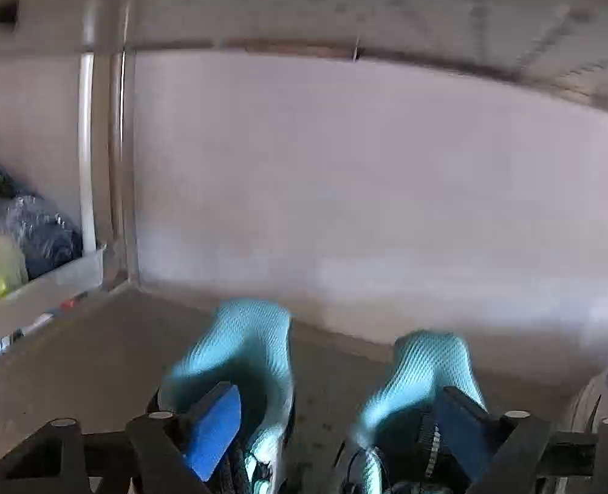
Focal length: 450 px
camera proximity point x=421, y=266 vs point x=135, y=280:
Point x=421, y=266.
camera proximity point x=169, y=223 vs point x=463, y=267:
Point x=463, y=267.
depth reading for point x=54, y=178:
48 centimeters.
